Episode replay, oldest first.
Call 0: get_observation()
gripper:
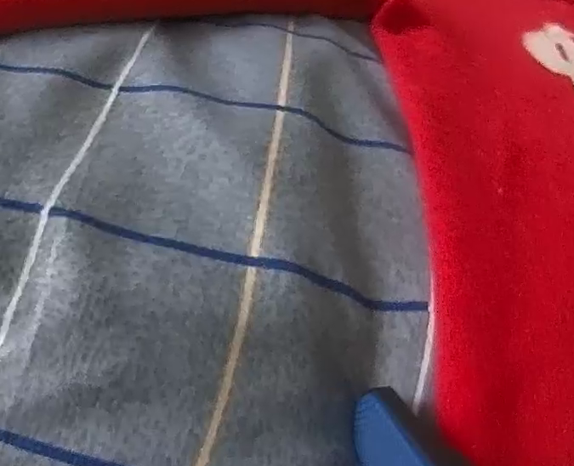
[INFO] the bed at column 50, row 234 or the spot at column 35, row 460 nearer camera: The spot at column 35, row 460
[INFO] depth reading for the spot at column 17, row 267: 99mm
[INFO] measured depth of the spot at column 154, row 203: 119mm
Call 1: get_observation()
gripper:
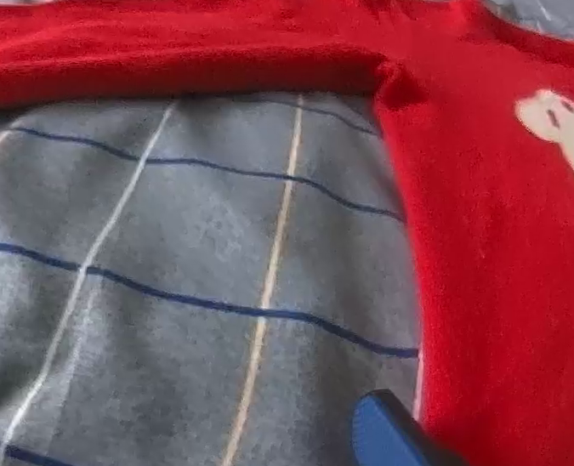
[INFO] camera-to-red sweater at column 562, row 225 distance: 195mm
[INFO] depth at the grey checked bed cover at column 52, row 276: 125mm
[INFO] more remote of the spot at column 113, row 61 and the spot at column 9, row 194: The spot at column 113, row 61
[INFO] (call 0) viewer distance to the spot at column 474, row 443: 99mm
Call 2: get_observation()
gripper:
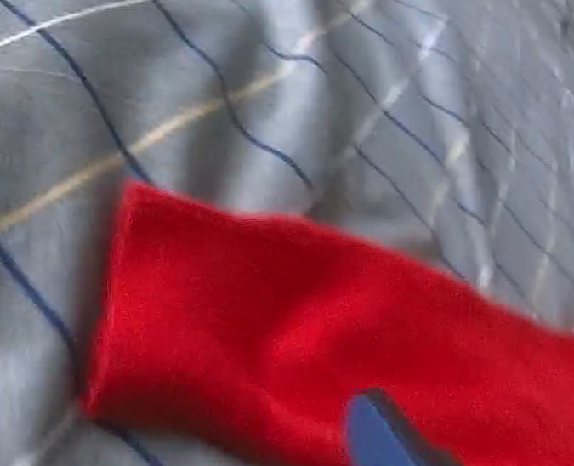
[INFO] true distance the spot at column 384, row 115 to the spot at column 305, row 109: 65mm
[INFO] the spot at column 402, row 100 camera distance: 269mm
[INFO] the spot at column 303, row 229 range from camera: 164mm
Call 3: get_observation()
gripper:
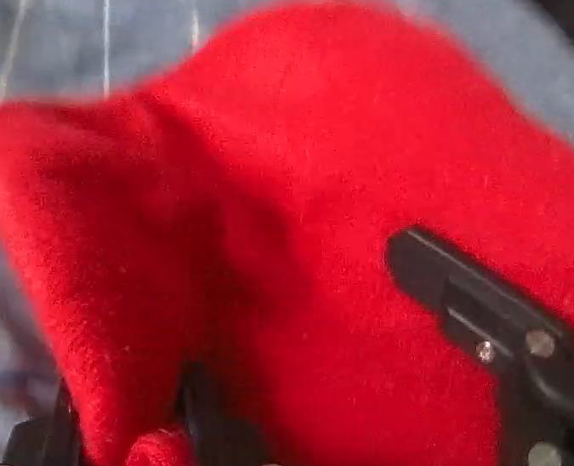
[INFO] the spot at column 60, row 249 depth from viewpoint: 111mm
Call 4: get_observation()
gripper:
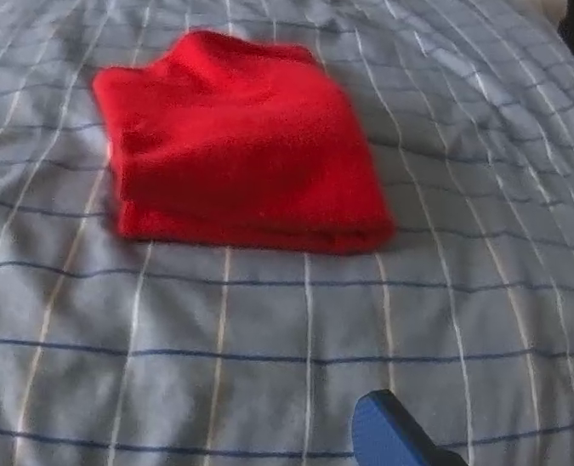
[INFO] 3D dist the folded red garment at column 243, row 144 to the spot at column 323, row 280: 95mm
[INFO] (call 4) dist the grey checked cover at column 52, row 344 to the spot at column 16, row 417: 45mm
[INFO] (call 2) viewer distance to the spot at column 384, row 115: 250mm
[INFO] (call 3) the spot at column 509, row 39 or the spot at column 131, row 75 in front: The spot at column 131, row 75
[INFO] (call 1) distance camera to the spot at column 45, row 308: 118mm
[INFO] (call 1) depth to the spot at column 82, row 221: 140mm
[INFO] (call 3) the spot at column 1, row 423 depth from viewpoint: 123mm
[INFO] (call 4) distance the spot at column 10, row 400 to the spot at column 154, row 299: 97mm
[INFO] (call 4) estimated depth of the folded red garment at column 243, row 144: 317mm
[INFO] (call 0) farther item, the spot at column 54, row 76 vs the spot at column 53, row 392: The spot at column 54, row 76
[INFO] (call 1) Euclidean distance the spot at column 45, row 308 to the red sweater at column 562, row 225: 191mm
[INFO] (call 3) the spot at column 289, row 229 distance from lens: 158mm
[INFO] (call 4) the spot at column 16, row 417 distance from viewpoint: 223mm
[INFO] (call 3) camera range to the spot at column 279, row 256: 153mm
